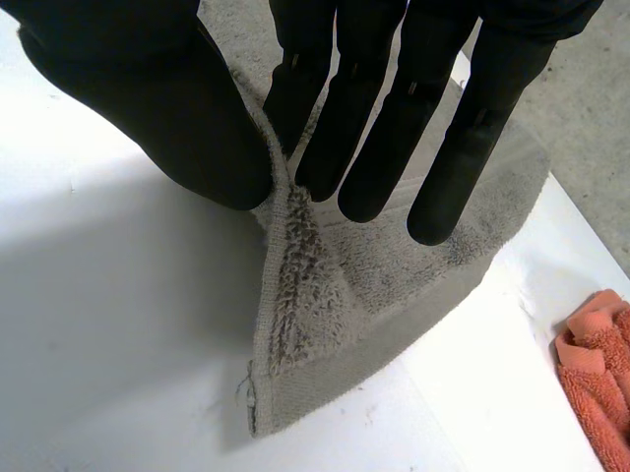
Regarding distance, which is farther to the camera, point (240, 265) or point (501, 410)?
point (501, 410)

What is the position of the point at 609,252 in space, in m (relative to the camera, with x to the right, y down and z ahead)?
(0.448, 0.029, 0.577)

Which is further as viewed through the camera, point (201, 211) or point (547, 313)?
point (547, 313)

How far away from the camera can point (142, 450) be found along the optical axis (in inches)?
4.32

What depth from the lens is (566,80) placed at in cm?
55.5

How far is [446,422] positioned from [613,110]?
55.7 centimetres

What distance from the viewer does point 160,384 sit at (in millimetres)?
121

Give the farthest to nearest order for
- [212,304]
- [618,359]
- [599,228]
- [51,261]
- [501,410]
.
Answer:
[599,228]
[618,359]
[501,410]
[212,304]
[51,261]

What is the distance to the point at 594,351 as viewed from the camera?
0.264 meters

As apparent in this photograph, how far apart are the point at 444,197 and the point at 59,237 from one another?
0.124m

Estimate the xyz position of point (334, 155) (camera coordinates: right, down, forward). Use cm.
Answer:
(0.8, -2.7, 13.7)

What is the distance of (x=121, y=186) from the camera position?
145mm

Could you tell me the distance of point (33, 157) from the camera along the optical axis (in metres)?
0.131

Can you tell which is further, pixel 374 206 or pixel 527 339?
pixel 527 339

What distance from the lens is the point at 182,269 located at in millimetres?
143

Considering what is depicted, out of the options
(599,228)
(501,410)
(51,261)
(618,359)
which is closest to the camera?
(51,261)

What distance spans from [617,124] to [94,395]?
0.674 m

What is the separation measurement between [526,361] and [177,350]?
23.6cm

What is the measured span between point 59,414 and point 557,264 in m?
0.434

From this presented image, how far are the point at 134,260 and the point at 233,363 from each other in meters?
0.051

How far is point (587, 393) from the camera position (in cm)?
26.2

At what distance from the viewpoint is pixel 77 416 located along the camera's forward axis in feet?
0.344

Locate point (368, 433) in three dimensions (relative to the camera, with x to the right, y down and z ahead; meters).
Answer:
(0.023, 0.082, 0.159)
